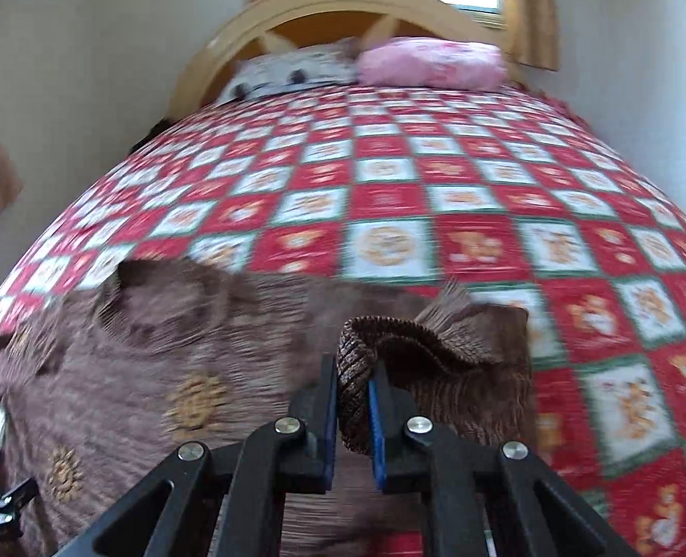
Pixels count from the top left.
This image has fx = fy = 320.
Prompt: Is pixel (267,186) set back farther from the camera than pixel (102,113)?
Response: No

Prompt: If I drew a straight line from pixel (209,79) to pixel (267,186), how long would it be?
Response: 143.2 cm

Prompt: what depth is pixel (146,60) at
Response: 125.8 cm

